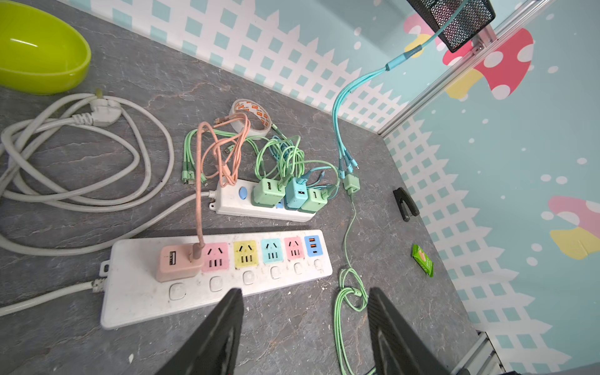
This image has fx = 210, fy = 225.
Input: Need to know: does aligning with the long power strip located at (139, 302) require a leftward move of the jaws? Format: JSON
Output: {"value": true}
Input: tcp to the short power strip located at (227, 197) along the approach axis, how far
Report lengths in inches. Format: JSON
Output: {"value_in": 8.4}
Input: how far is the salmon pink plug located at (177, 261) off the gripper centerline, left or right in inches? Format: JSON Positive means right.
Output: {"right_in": -4.9}
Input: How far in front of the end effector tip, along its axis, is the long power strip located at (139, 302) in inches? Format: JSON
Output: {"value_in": 2.9}
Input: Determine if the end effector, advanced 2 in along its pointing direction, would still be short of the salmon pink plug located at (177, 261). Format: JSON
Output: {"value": true}
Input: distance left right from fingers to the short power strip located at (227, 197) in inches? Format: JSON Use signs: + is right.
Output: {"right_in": -4.5}
